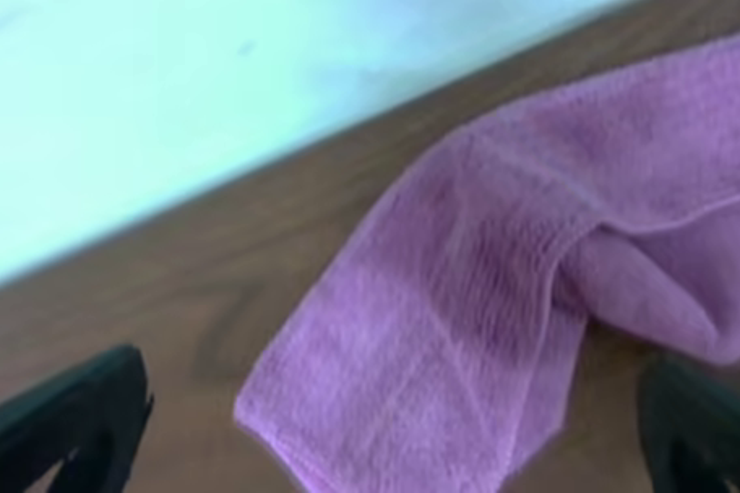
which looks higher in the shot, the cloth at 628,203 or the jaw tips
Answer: The cloth at 628,203.
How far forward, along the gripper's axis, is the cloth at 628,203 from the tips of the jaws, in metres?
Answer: 0.113 metres.
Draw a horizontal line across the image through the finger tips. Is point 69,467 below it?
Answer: Yes.
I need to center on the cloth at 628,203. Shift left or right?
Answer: Right.
